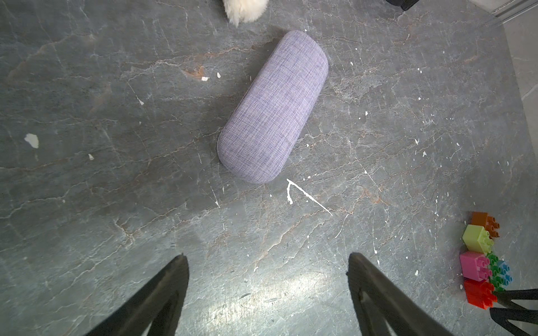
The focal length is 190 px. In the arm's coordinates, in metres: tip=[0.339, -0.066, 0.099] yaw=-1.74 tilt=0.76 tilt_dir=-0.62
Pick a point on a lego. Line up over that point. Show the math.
Lego: pixel (478, 261)
Going straight down, the gripper lands at: (232, 238)
Gap right in the image ~ 0.376 m
Gap up in the image ~ -0.057 m
Image right, in the arm's axes = (cos(yaw), sin(yaw)) = (cos(-1.74), sin(-1.74)) = (-0.168, -0.986)
Image up, in the arm's axes = (-sin(yaw), cos(yaw)) = (0.986, -0.168)
Move = gap right * image right + gap up * image up = 0.376 * (-0.168, -0.986) + (-0.057) * (0.986, -0.168) = (-0.119, -0.361) m
New position = tip + move = (0.339, -0.066) + (-0.119, -0.361) = (0.220, -0.427) m
Length of the move = sqrt((-0.119)**2 + (-0.361)**2) = 0.380 m
Lined up before moving (within 0.02 m)? 0.380 >= 0.02, so no
